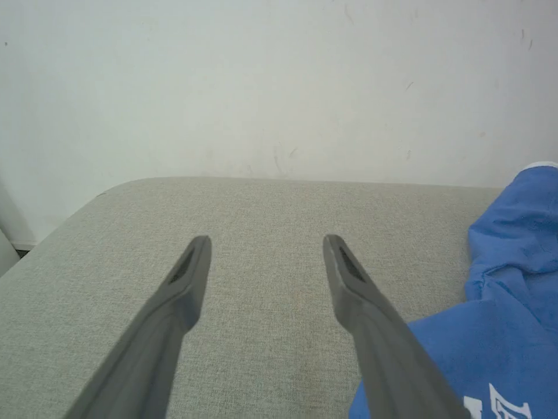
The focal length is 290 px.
The distance from the camera to the spot at x=317, y=124 comes out to 54.6 centimetres.
The camera sees the spot at x=7, y=187 at a depth of 72.5 centimetres.
A string stretched from the spot at x=357, y=35 to the spot at x=453, y=259 would measure 37.9 centimetres.
Between the spot at x=103, y=96 and the spot at x=118, y=310, the nearer to the camera turns out to be the spot at x=118, y=310.
From where the picture was taken, the spot at x=253, y=149 is about 59.1 centimetres away.
Along the camera's viewing axis, the spot at x=357, y=35 is 45.4 centimetres out.
The camera is separated from the spot at x=453, y=259 by 26.9 centimetres.
The distance of the spot at x=7, y=187 from the spot at x=317, y=124 is about 81.7 centimetres.
